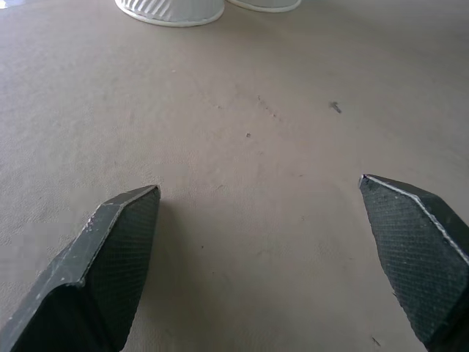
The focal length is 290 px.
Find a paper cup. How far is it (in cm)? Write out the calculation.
Location: (163, 12)
Opposite edges: (126, 13), (222, 13)
Apparent size = 222 - 126 = 96 px
Real size ~ 5.8 cm
Depth = focal length * real size / apparent size = 290 * 5.8 / 96 = 17.5 cm
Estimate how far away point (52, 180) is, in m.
0.101
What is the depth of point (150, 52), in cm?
15.4
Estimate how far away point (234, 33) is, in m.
0.179
